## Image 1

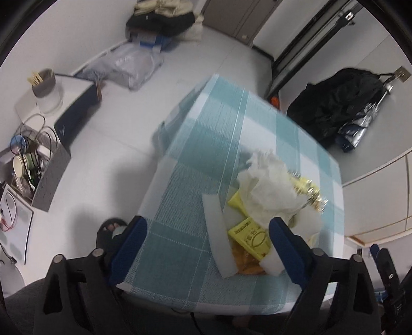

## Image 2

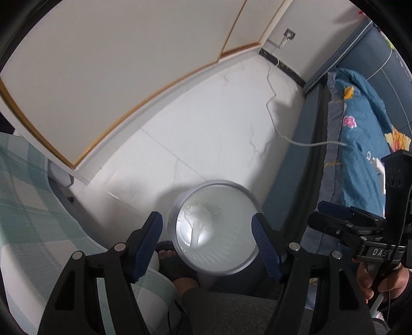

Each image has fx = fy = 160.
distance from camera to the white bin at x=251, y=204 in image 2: 35 cm
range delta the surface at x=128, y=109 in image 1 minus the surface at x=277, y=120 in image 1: 35 cm
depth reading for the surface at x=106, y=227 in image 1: 44 cm
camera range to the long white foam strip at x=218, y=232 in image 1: 17 cm
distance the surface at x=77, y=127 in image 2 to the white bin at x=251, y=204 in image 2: 46 cm
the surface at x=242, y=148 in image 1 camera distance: 23 cm
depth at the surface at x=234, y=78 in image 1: 111 cm
